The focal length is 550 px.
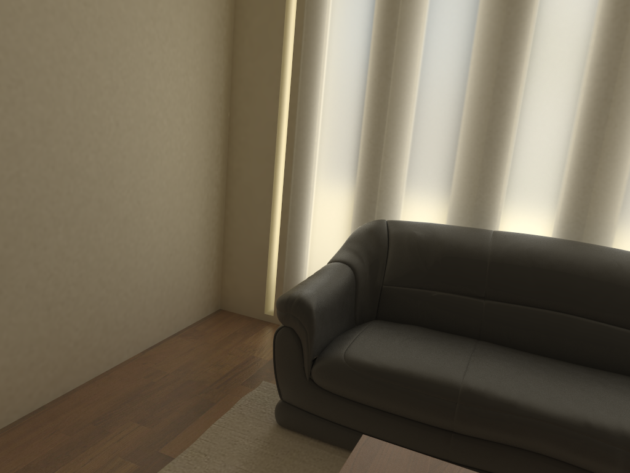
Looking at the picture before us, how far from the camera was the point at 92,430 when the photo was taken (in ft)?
7.77

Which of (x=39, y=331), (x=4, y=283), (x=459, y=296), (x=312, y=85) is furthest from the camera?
(x=312, y=85)

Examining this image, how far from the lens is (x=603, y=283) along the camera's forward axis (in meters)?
2.40

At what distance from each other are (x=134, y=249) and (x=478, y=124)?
1932 millimetres

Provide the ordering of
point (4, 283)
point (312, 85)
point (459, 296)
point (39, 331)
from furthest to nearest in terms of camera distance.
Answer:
point (312, 85) → point (459, 296) → point (39, 331) → point (4, 283)

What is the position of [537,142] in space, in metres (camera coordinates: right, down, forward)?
(1.13, -0.48, 2.77)

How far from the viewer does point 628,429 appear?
6.28ft

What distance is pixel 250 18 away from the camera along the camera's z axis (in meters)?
3.30

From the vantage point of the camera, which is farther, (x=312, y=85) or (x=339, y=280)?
(x=312, y=85)

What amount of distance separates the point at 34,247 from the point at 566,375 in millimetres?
2282

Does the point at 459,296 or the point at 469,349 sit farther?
the point at 459,296

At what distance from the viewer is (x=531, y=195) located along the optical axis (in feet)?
9.28

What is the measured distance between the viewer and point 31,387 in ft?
7.99

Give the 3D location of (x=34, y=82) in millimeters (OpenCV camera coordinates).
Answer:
(-1120, -612, 2176)

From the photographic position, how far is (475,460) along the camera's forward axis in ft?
6.99

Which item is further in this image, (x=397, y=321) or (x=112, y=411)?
(x=397, y=321)

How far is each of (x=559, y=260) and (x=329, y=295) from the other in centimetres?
107

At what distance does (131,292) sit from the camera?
116 inches

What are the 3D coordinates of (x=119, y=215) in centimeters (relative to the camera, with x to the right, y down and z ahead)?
(-98, -11, 274)

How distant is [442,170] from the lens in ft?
9.80

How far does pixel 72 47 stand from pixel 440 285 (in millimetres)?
1977

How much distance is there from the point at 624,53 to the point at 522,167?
26.8 inches

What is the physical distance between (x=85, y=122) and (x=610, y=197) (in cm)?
251
